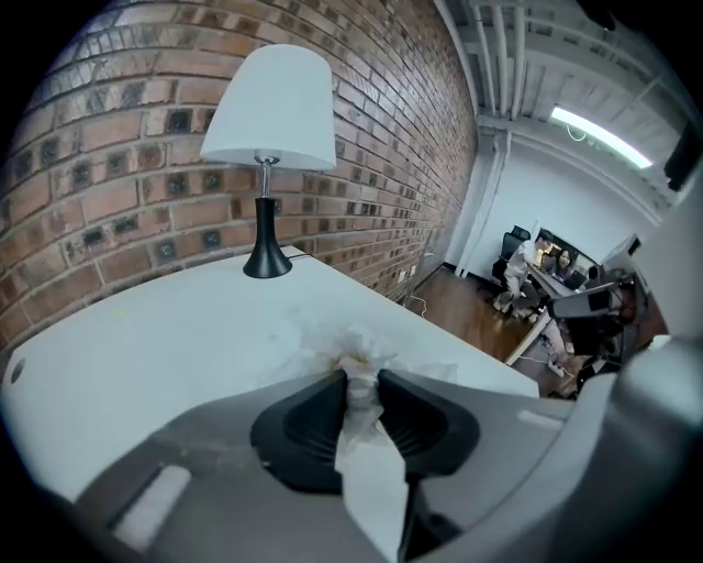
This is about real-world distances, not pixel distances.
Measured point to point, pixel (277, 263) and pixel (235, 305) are 0.115 meters apart.
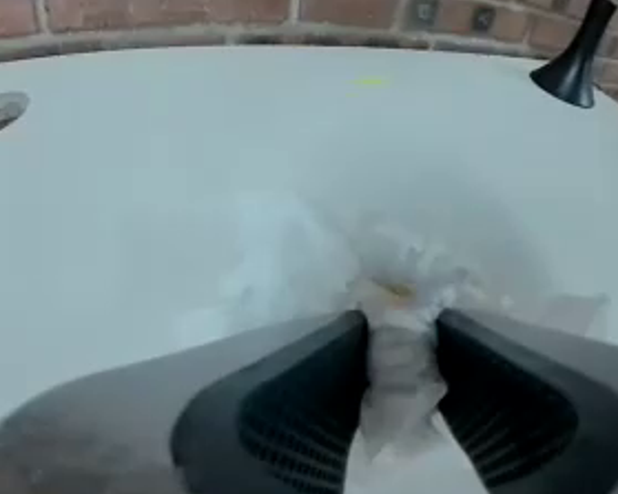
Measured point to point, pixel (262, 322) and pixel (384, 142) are 0.146 meters apart.
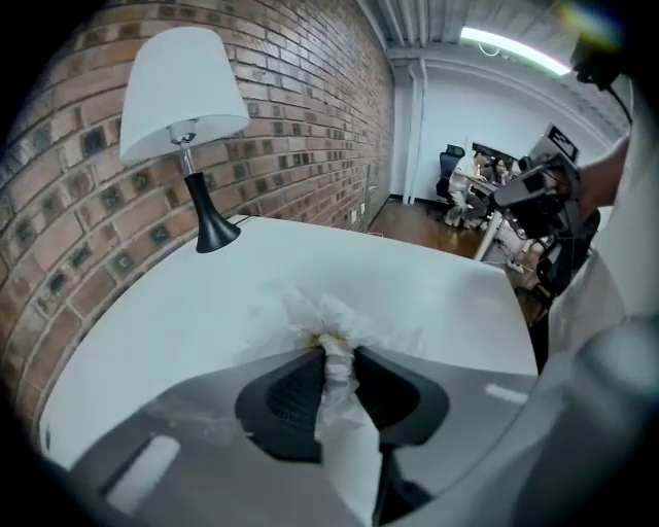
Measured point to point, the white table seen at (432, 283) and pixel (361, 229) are 1.473 meters apart.
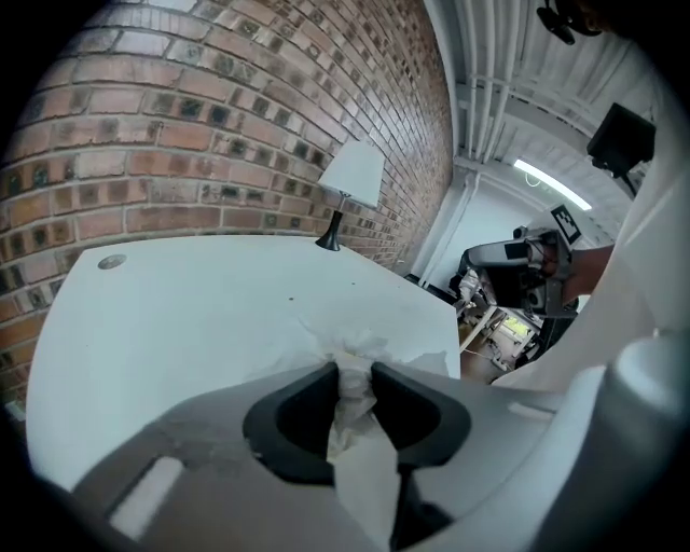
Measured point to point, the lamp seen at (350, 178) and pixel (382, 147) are 0.504 meters apart.
